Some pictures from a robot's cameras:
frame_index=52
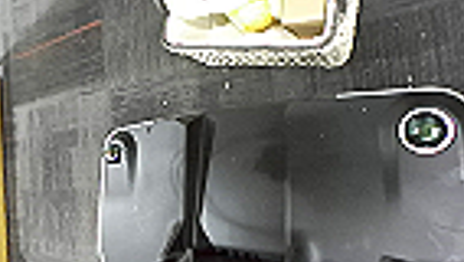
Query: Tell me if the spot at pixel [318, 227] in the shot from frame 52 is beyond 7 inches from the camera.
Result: yes
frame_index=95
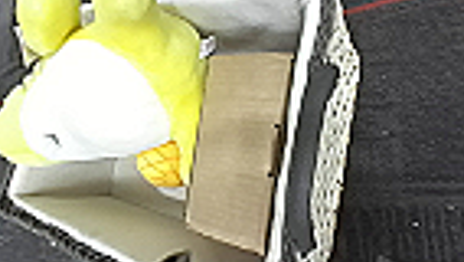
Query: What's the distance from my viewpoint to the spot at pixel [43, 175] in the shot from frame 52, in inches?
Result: ~47.7 inches
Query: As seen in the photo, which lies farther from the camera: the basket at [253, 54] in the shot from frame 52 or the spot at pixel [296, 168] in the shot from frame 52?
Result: the basket at [253, 54] in the shot from frame 52
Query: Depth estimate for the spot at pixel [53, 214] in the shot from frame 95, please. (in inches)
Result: ~13.6 inches
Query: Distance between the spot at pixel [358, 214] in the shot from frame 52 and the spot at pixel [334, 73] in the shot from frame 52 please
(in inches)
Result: ~14.8 inches
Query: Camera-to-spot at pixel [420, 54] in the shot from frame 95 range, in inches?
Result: ~12.9 inches
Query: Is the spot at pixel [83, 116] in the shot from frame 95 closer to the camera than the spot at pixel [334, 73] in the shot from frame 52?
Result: yes
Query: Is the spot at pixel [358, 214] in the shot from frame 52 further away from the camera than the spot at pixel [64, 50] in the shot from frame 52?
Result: no
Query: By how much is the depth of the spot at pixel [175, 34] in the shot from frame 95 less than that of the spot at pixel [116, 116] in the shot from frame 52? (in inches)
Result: 28.7 inches
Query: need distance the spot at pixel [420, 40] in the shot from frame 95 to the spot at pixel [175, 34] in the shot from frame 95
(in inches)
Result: ~11.0 inches
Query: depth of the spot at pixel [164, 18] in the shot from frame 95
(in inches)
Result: ~10.4 inches
